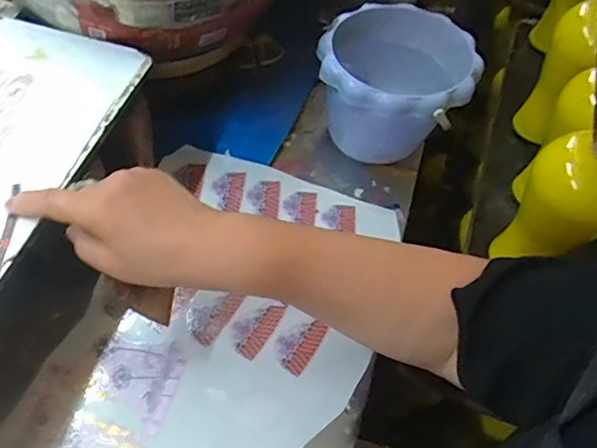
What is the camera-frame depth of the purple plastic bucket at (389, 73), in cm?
58.7
